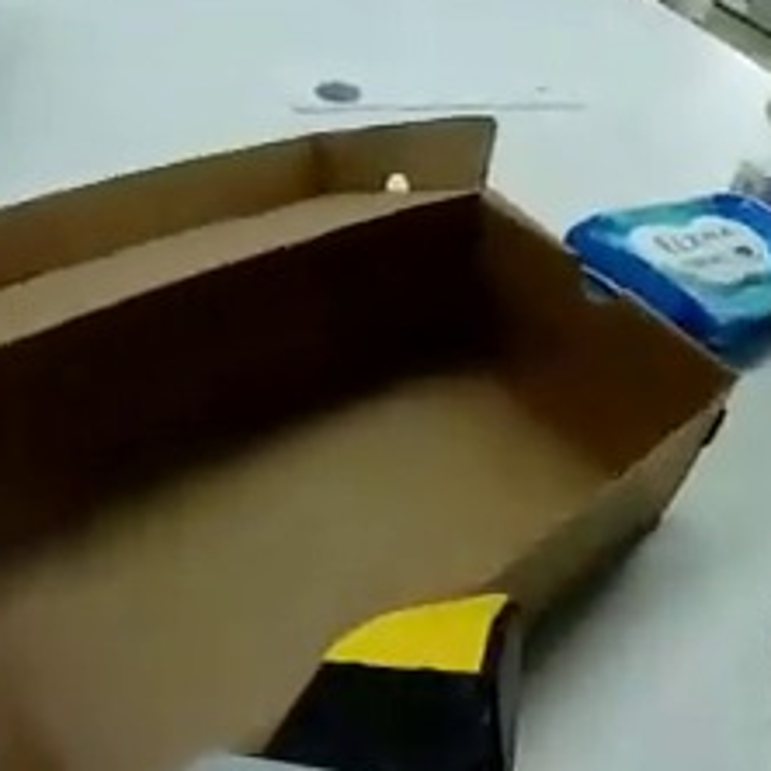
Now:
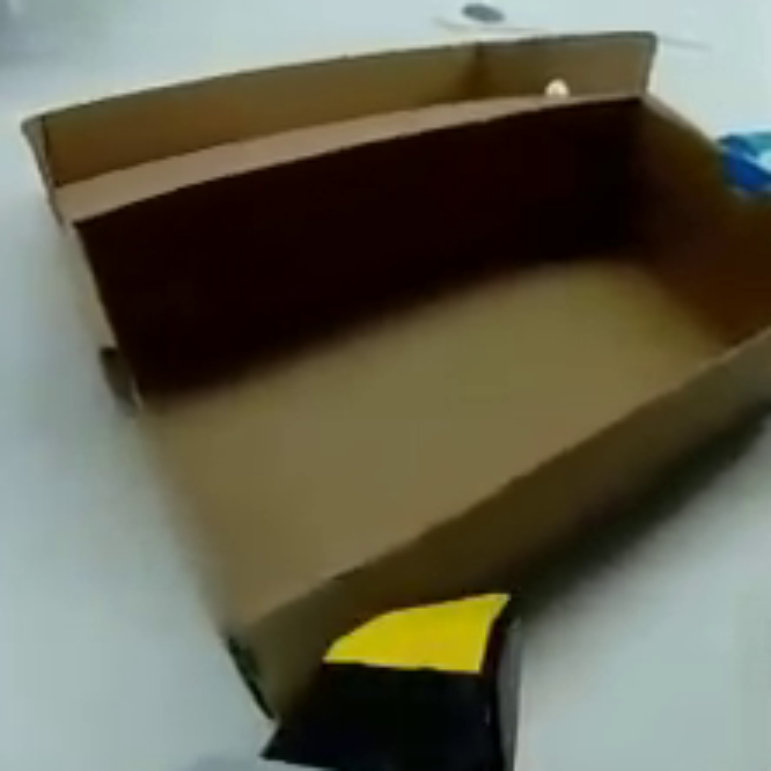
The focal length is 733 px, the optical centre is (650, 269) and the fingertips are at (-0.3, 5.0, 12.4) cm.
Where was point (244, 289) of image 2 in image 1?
[61, 451]
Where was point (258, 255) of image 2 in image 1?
[69, 414]
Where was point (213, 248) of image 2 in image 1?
[19, 412]
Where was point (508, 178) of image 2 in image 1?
[344, 294]
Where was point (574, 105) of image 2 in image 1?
[408, 209]
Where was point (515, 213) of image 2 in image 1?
[351, 336]
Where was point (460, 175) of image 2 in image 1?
[290, 297]
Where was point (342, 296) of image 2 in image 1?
[170, 446]
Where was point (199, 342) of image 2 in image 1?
[9, 522]
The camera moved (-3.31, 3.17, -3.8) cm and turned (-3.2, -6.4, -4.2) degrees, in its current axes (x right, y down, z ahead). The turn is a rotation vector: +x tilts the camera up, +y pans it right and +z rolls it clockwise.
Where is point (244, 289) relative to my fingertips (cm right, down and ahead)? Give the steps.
Match in image 1: (61, 451)
Lens distortion: too large to triangulate
Estimated depth ≈ 27.0 cm
Right of the camera ≈ -16.8 cm
Down from the camera ≈ 0.8 cm
Offset = (right, down, depth) − fingertips = (-16.8, 0.8, 27.0) − (-0.3, 5.0, 12.4) = (-16.5, -4.2, 14.6) cm
Between the fingers? no
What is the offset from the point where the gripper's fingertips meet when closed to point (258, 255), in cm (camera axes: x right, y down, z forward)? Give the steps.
Match in image 1: (69, 414)
Lens distortion: too large to triangulate
Estimated depth ≈ 26.7 cm
Right of the camera ≈ -15.9 cm
Down from the camera ≈ -0.6 cm
Offset = (right, down, depth) − fingertips = (-15.9, -0.6, 26.7) − (-0.3, 5.0, 12.4) = (-15.6, -5.6, 14.3) cm
Between the fingers? no
